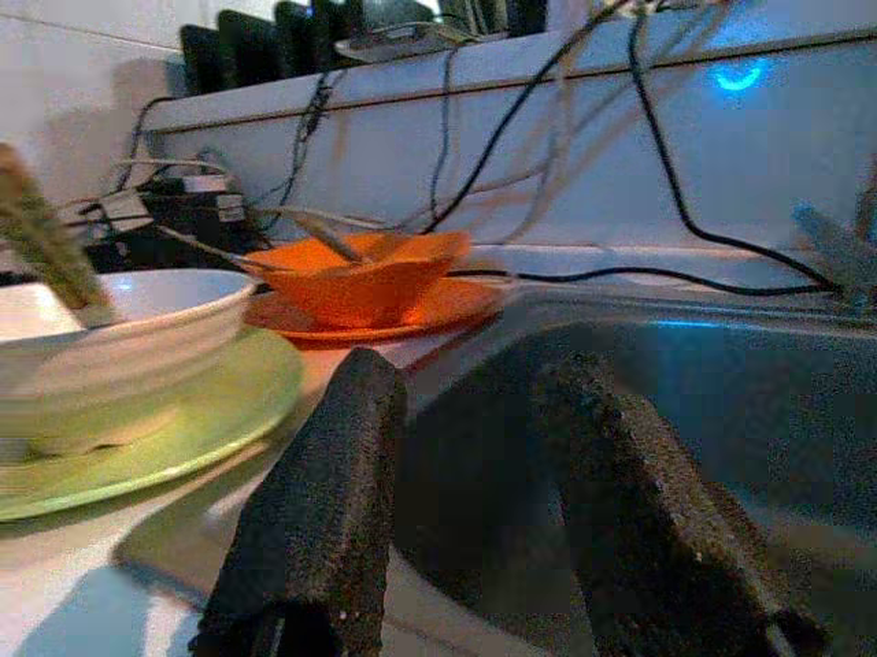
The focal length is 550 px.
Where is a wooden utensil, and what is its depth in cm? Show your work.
Pixel: (41, 237)
Opposite edges: (18, 258), (65, 227)
Size in pixels = √((65 - 18)² + (258 - 227)²) = 56 px
True size ≈ 1.7 cm
Depth = focal length × true size / size in pixels = 550 × 1.7 / 56 = 16.7 cm
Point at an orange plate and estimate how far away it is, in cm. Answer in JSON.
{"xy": [417, 312], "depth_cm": 45.3}
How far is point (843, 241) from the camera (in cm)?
37.6
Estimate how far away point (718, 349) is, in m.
0.384
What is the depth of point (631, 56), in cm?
41.2
